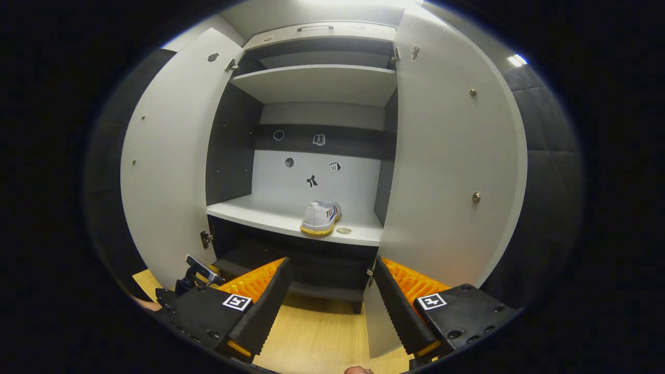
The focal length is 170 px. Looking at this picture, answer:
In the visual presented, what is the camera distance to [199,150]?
304mm

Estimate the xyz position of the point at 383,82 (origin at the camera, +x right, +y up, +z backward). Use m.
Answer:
(0.136, 0.338, -0.351)

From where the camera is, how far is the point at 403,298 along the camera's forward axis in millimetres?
72

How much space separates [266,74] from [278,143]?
1.043ft

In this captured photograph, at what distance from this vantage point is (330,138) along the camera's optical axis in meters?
0.578

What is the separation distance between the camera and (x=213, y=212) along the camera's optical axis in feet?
1.201

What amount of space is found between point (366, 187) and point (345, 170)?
0.341 ft

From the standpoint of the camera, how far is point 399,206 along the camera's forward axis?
267 mm

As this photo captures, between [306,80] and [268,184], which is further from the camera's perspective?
[268,184]

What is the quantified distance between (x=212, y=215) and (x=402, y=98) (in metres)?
0.563

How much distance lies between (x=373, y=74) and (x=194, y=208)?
1.965 ft

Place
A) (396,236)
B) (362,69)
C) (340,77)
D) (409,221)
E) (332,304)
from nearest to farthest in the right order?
(409,221)
(396,236)
(362,69)
(340,77)
(332,304)

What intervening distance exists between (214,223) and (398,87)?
0.631 meters

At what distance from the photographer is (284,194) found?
627 millimetres

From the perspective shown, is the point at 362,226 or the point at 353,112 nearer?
the point at 362,226

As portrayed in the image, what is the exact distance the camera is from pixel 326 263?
1.656 ft

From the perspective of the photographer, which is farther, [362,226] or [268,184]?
[268,184]

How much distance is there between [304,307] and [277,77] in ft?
2.565

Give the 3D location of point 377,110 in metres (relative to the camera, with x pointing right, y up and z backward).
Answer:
(0.163, 0.339, -0.540)

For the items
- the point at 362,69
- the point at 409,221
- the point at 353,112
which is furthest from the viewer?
the point at 353,112

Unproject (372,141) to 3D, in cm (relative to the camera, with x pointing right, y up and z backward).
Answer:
(14.1, 20.5, -56.6)

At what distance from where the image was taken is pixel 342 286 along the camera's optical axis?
387 mm

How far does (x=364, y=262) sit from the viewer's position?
1.717 ft
